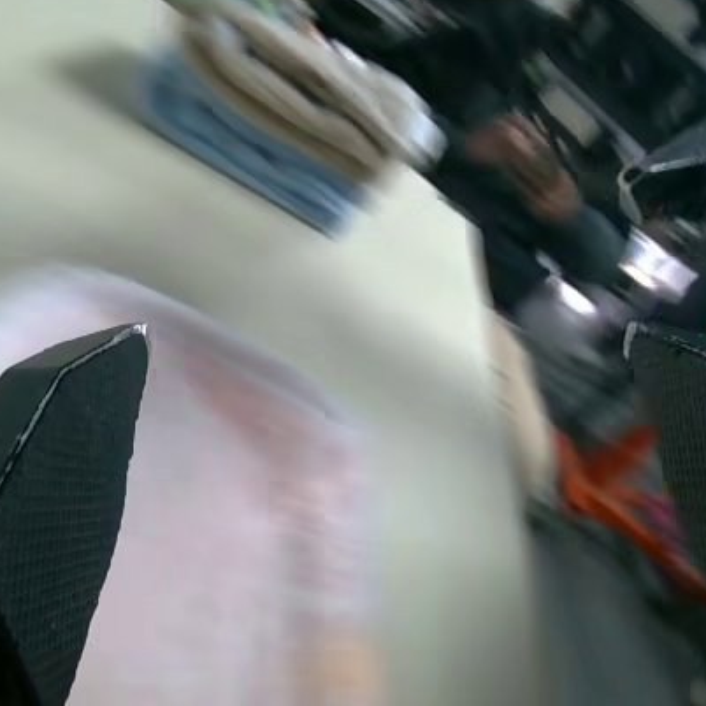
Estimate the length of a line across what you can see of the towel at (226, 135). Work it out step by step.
Physical size ≈ 15.5 cm
Opposite edges: (143, 74), (347, 224)
Apparent size = √((347 - 143)² + (224 - 74)²) = 253 px
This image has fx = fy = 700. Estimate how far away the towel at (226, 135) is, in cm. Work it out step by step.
Distance from the camera = focal length × physical size / apparent size = 700 × 15.5 / 253 = 42.9 cm
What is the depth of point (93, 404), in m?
0.082
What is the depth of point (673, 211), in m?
0.145
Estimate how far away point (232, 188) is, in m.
0.422
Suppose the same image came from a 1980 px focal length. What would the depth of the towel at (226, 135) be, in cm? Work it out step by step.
Distance from the camera = focal length × physical size / apparent size = 1980 × 15.5 / 253 = 121.3 cm
